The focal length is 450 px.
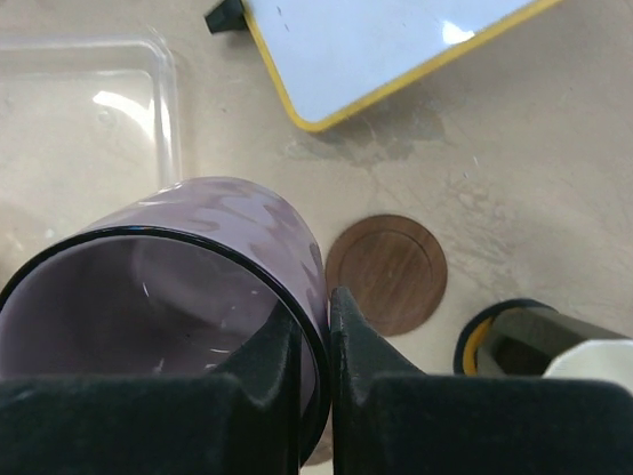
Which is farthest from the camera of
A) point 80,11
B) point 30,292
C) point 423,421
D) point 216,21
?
point 80,11

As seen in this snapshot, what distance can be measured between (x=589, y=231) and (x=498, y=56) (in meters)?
0.146

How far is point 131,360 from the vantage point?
15.5 centimetres

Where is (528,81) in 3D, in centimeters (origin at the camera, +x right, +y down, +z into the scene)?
(15.5, -11.4, 32.6)

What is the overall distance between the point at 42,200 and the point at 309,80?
21.1 cm

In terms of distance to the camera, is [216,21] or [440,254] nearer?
[216,21]

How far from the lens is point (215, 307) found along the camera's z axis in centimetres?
18.0

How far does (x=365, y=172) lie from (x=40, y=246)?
244 mm

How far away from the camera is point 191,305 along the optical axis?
178mm

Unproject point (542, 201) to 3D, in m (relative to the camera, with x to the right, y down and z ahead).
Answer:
(0.168, -0.027, 0.332)

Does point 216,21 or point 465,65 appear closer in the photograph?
point 216,21

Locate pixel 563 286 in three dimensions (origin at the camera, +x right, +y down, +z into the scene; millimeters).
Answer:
(188, 37, 336)

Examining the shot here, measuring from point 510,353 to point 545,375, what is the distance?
4.0cm

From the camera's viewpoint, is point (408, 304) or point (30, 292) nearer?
point (30, 292)

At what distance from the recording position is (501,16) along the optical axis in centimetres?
22.6

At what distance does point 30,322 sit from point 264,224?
0.069m

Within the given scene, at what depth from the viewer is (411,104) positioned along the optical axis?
326mm

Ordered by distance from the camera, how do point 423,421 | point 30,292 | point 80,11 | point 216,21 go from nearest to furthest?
1. point 423,421
2. point 30,292
3. point 216,21
4. point 80,11

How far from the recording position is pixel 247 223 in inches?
5.05

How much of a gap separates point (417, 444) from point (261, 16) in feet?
1.006

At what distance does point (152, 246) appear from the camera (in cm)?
16.7

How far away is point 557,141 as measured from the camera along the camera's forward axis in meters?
0.329

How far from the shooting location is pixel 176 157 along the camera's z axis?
325 millimetres
